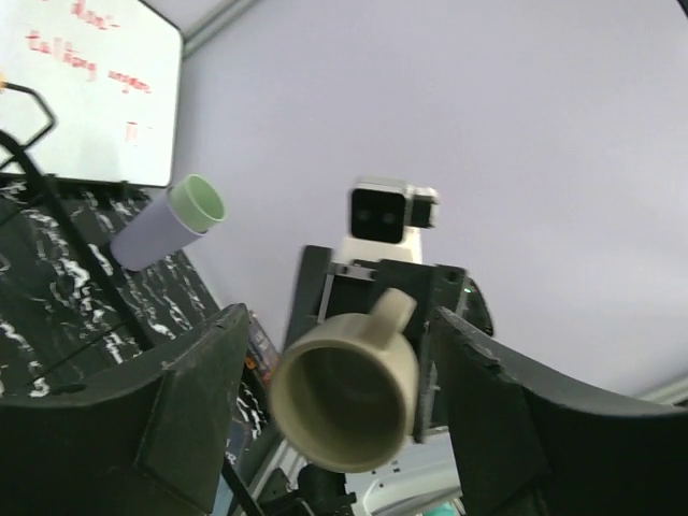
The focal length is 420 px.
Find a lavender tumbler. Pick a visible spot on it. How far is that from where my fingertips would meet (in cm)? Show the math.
Where the fingertips would meet: pixel (340, 316), depth ≈ 14.9 cm
Lavender tumbler: pixel (145, 235), depth ≈ 59.4 cm
Forward = object depth - fingertip depth = 59.4 - 14.9 = 44.5 cm
Right of the fingertips ≈ -28.3 cm
Down from the fingertips ≈ -5.6 cm
Straight-line distance = √(forward² + right² + down²) = √(44.5² + (-28.3)² + (-5.6)²) = 53.0 cm
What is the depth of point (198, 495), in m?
0.097
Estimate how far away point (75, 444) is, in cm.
5.2
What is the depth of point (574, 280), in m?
0.767
